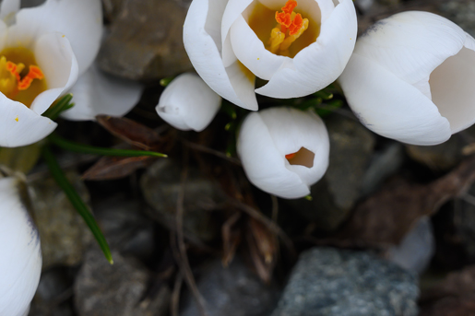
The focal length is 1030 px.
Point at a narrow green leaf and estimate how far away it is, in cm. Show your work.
Location: (77, 201)
Edges: (42, 147), (111, 263)
Size in the image = sqrt((111 - 42)^2 + (263 - 147)^2) = 135 px
Actual size ≈ 3.1 cm
Depth = focal length * actual size / size in the image = 1030 * 3.1 / 135 = 23.7 cm
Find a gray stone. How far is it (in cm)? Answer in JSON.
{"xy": [343, 314], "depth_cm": 25.9}
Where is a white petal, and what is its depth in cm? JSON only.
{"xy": [2, 252], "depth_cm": 21.8}
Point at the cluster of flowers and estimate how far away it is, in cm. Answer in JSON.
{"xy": [220, 36], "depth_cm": 21.4}
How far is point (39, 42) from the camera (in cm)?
24.2
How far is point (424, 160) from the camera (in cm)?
29.1
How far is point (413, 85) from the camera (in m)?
0.206
